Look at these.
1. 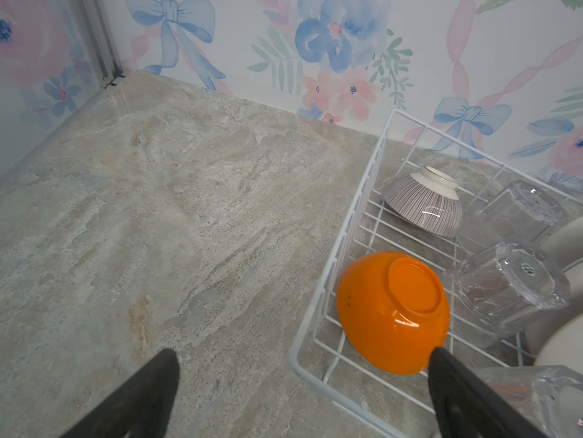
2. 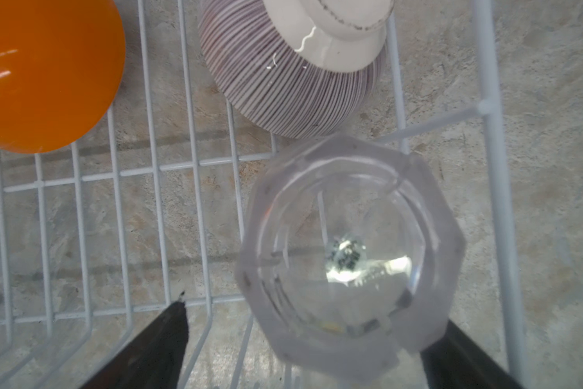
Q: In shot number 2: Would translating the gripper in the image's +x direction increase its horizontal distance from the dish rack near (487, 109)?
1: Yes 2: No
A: 2
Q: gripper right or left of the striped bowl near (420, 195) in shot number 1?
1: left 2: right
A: 1
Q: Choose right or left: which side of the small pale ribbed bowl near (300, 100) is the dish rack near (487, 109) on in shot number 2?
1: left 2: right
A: 2
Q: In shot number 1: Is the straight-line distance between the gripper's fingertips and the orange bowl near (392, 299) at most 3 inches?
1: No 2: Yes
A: 1
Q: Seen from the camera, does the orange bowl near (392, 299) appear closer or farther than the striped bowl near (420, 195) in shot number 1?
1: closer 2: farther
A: 1
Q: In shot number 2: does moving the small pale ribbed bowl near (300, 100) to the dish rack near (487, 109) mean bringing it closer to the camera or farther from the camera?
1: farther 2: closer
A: 2
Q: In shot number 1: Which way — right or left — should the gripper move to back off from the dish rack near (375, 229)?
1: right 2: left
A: 2
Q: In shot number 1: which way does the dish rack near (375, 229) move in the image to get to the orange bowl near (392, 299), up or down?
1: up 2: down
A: 2
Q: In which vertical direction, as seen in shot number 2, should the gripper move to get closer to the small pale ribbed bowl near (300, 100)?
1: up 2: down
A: 1
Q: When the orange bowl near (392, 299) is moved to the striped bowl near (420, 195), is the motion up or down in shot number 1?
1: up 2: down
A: 1
